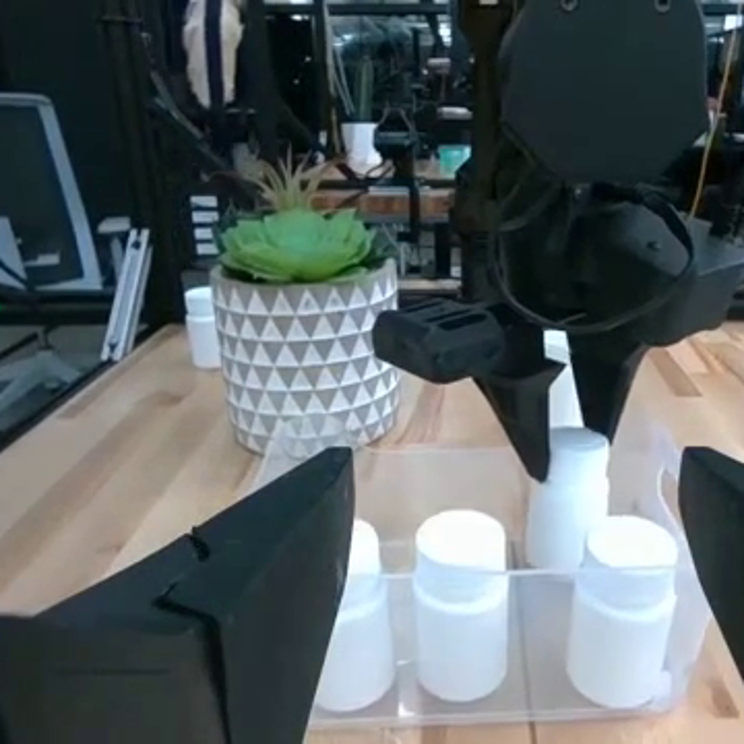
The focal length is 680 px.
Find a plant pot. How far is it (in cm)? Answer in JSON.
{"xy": [304, 373], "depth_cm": 44.6}
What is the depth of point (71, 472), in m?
0.461
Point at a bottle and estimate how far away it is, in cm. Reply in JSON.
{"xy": [461, 579], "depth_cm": 24.9}
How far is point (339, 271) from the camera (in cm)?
44.8
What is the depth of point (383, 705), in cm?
27.5
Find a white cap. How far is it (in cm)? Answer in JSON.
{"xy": [631, 548], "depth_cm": 25.4}
